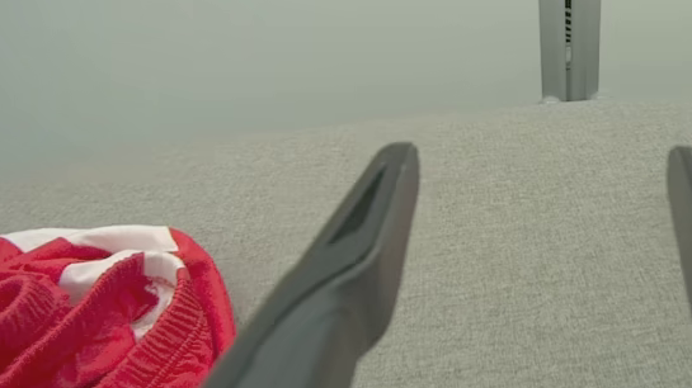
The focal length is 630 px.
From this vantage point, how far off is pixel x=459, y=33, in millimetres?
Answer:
Pixel x=459, y=33 sits about 743 mm away.
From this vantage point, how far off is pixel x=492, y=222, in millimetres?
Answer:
Pixel x=492, y=222 sits about 339 mm away.
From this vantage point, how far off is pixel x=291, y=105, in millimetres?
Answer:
Pixel x=291, y=105 sits about 824 mm away.
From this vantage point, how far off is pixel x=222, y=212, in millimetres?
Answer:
Pixel x=222, y=212 sits about 405 mm away.
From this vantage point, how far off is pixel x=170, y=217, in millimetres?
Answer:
Pixel x=170, y=217 sits about 415 mm away.
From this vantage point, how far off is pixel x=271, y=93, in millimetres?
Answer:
Pixel x=271, y=93 sits about 818 mm away.
